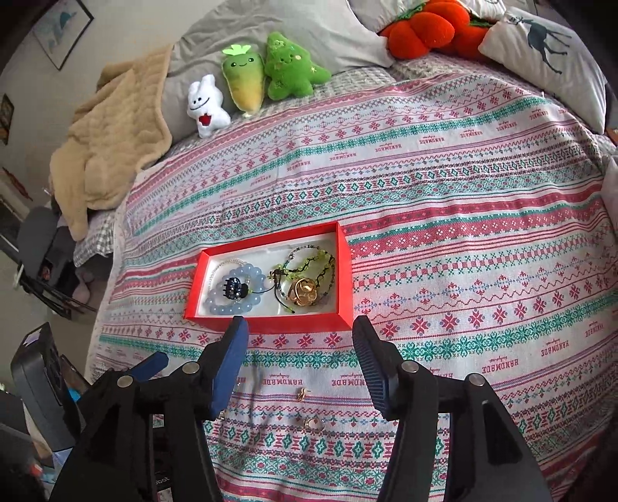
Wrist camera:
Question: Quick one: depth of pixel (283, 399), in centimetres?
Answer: ~21.6 centimetres.

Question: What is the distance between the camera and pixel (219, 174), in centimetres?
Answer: ~44.1 centimetres.

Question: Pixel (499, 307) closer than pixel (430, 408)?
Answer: No.

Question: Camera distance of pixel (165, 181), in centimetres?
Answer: ~51.3 centimetres.

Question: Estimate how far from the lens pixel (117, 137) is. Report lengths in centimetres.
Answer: ~65.6 centimetres.

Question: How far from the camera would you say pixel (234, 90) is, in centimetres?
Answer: ~50.0 centimetres.

